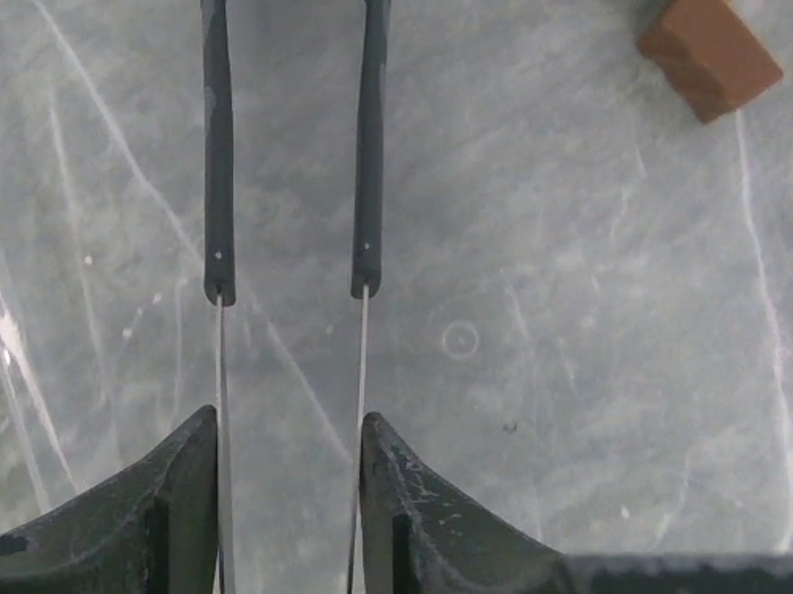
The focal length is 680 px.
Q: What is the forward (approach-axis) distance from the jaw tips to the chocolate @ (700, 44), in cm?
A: 9.8 cm
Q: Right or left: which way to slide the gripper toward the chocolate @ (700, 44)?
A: right
